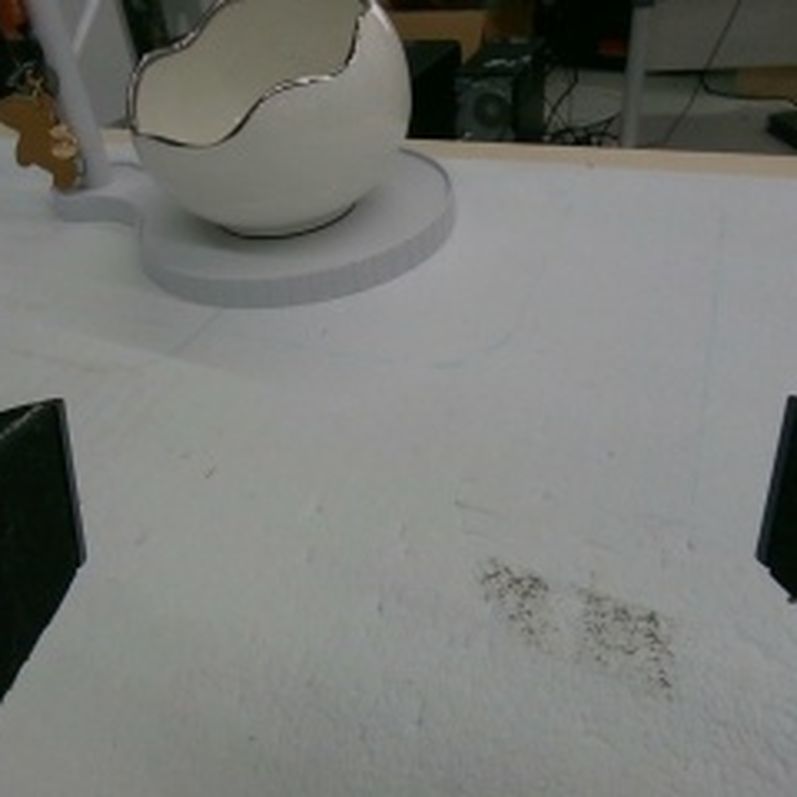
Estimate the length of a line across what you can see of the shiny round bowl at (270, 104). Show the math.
Real size ≈ 13.1 cm
Edges: (131, 117), (406, 117)
Size in the image = 406 − 131 = 275 px
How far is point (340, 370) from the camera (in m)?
0.283
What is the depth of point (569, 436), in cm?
23.8
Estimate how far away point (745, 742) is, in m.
0.158
